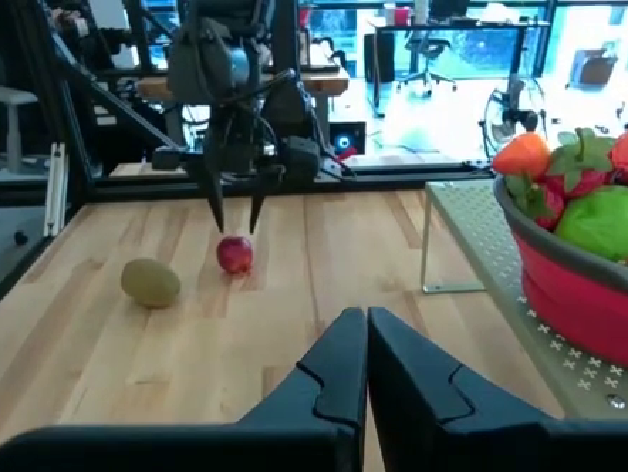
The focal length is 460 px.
From the image, the width of the kiwi at (149, 282) is estimated at 0.07 m.
By my estimate, the green apple at (613, 222) is 0.26 m from the camera.
The distance separating the green apple at (613, 222) and the kiwi at (149, 282) is roughly 0.44 m.
From the viewpoint of this photo, the kiwi at (149, 282) is 0.51 m away.
